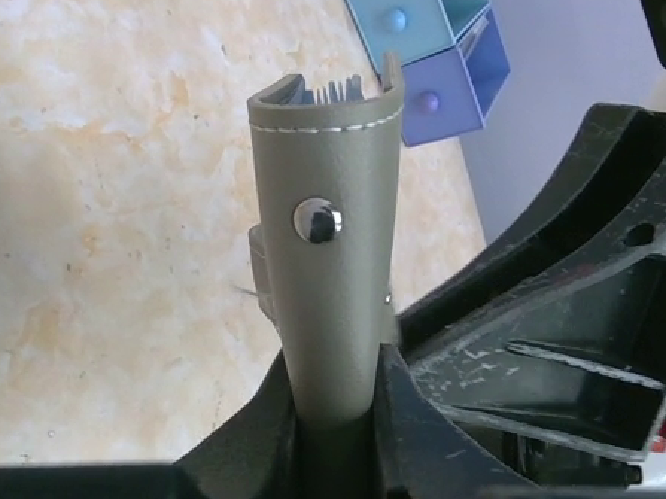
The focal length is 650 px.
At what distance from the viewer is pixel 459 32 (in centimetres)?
59.8

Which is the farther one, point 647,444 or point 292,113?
point 647,444

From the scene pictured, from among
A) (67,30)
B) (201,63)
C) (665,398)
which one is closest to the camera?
(665,398)

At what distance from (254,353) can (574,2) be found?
54.4cm

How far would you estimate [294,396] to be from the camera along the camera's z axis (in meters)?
0.103

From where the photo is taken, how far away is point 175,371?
0.330m

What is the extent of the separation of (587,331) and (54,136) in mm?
243

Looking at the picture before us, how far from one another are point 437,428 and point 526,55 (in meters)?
0.711

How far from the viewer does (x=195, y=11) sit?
398 millimetres

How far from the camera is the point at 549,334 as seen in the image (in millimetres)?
182

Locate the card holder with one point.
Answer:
(327, 261)

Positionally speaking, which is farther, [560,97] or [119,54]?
[560,97]

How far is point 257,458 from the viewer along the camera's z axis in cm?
8.2

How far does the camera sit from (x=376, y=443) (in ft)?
0.309

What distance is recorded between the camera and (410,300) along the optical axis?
56.5 centimetres

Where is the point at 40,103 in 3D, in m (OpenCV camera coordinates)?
(-0.132, -0.066, 0.295)

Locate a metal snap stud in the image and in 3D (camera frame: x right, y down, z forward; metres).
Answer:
(318, 222), at (-0.002, -0.004, 0.089)

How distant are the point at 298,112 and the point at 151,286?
0.857 feet

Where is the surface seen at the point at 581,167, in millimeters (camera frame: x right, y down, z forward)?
(79, -26, 203)
